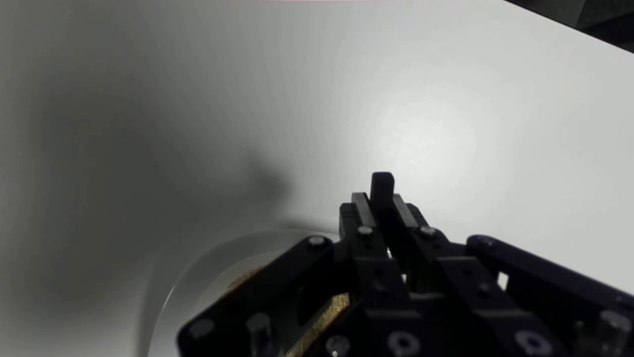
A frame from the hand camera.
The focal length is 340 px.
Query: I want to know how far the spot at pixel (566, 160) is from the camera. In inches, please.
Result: Roughly 10.9 in
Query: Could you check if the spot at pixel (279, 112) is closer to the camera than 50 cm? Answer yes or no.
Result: Yes
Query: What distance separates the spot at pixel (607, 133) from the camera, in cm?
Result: Roughly 27.9 cm
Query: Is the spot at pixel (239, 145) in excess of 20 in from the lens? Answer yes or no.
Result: No
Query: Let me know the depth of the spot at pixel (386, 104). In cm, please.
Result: Roughly 25.6 cm
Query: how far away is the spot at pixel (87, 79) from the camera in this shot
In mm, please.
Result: Roughly 231 mm
